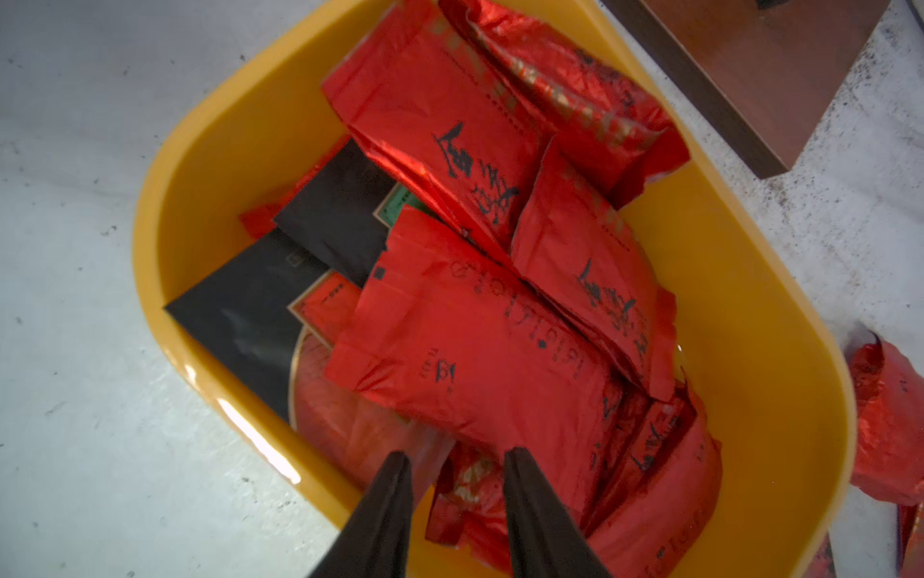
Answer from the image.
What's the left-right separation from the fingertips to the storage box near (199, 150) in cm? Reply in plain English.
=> From here, 7.0 centimeters to the left.
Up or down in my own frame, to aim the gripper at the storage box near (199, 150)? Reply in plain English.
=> It's up in the gripper's frame.
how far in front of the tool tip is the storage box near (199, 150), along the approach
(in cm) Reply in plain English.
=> Around 3.0 centimeters to go.
